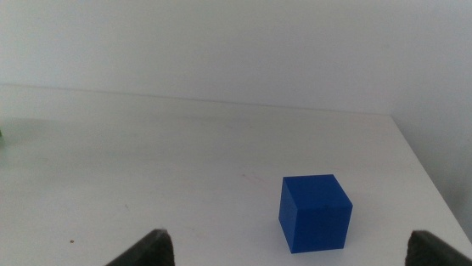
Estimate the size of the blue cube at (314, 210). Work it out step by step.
True size ≈ 6.9 cm
Opposite edges: (313, 175), (317, 250)
Apparent size = sqrt((317 - 313)^2 + (250 - 175)^2) = 75 px
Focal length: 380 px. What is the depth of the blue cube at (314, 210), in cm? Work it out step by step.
Distance from the camera = focal length * true size / apparent size = 380 * 6.9 / 75 = 35.0 cm
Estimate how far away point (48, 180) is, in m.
0.41
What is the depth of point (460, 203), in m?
0.66
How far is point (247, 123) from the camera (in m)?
0.58
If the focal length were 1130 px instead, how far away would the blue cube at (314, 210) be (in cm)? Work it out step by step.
Distance from the camera = focal length * true size / apparent size = 1130 * 6.9 / 75 = 104.0 cm
